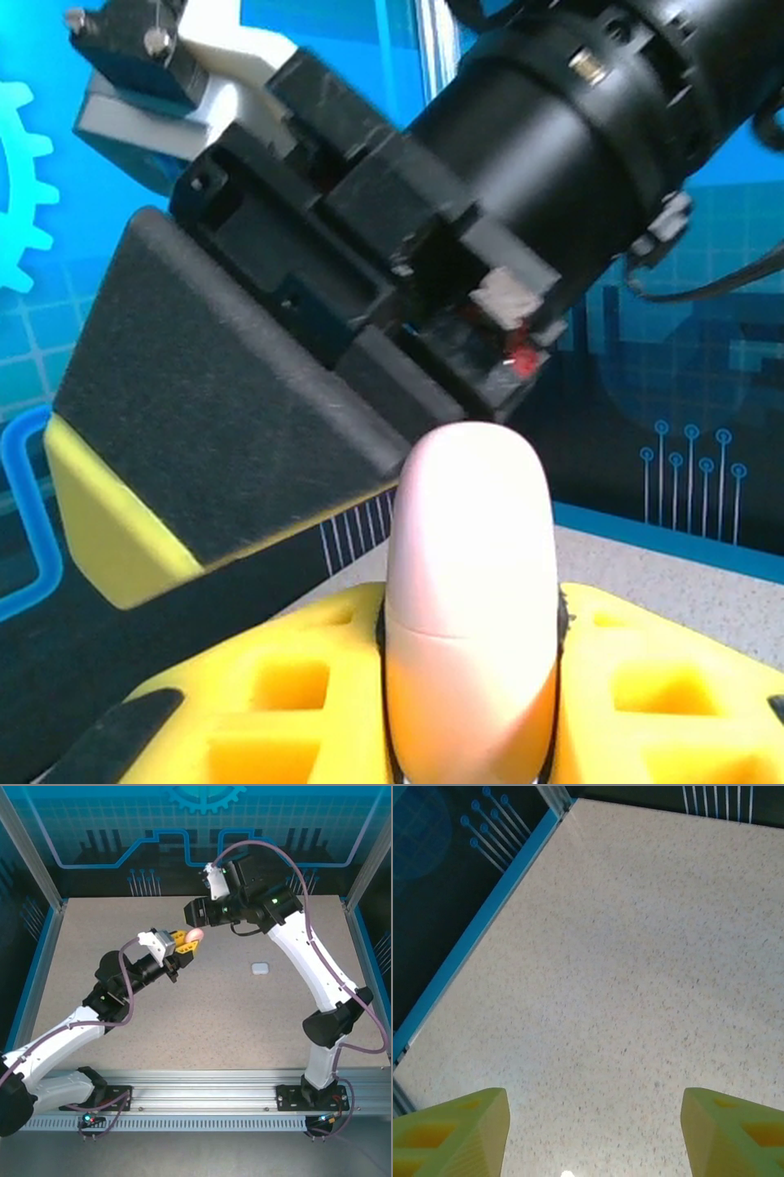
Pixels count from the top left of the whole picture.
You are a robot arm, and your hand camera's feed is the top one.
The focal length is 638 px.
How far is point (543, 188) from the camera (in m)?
0.12
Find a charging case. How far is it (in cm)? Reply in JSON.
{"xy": [474, 606], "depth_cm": 6.6}
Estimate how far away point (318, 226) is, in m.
0.10
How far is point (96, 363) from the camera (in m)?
0.10
